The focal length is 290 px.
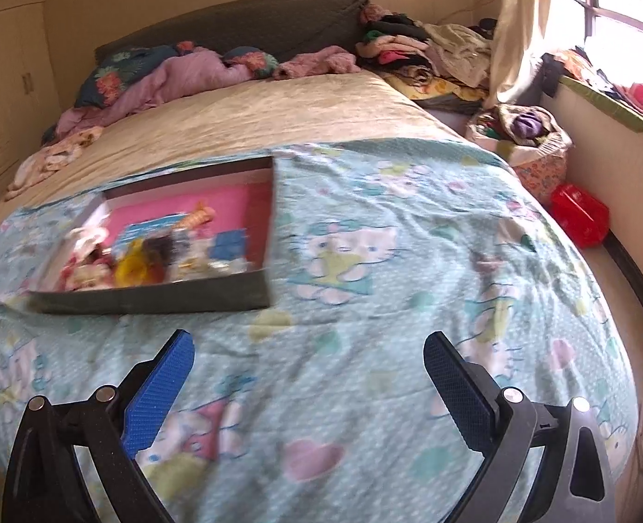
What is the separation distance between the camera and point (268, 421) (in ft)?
0.506

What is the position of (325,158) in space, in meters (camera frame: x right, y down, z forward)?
(0.007, -0.160, 0.426)

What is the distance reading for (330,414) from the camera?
0.519 ft

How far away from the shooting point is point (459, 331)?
195 millimetres

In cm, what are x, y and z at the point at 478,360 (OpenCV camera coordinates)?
(11.2, 7.1, 17.2)

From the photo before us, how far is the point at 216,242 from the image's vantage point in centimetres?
24.6

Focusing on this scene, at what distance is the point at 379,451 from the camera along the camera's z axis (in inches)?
5.49

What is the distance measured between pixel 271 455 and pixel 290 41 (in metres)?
2.073

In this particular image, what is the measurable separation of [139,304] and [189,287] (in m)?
0.060

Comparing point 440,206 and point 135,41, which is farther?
point 135,41

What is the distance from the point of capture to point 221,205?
34.0cm

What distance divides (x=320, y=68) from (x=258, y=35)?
0.711 metres

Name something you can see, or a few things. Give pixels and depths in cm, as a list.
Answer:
- tray (200,297): 21.0 cm

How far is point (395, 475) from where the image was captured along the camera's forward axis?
0.416ft

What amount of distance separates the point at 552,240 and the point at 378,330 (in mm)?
248

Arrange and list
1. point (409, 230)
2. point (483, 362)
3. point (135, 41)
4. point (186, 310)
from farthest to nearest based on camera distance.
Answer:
point (135, 41) > point (409, 230) > point (186, 310) > point (483, 362)

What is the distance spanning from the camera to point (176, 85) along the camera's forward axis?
1.128 meters

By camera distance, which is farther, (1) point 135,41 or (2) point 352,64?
(1) point 135,41
